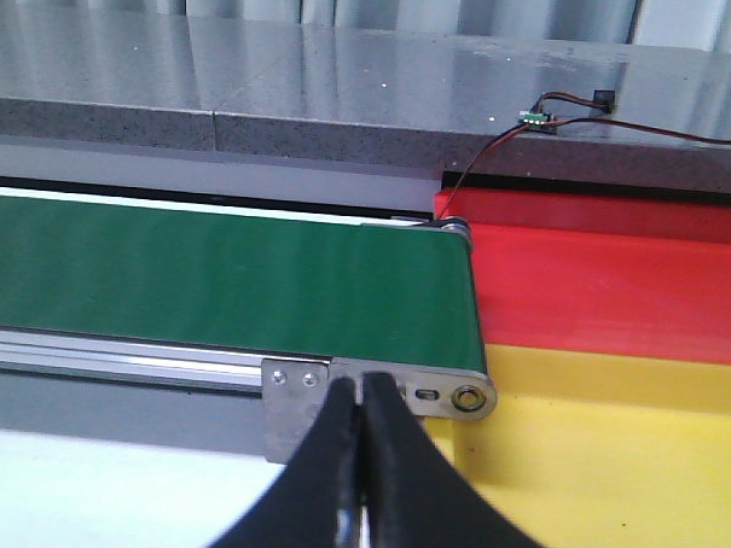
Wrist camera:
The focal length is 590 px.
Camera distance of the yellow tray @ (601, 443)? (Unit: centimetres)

~34.4 centimetres.

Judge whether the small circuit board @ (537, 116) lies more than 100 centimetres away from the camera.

Nope.

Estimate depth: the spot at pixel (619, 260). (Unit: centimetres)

~53.8 centimetres.

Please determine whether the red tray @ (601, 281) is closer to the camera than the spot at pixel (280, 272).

Nope.

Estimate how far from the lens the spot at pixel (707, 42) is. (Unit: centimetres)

~104.4 centimetres.

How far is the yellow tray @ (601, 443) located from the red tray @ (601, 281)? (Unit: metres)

~0.196 metres.

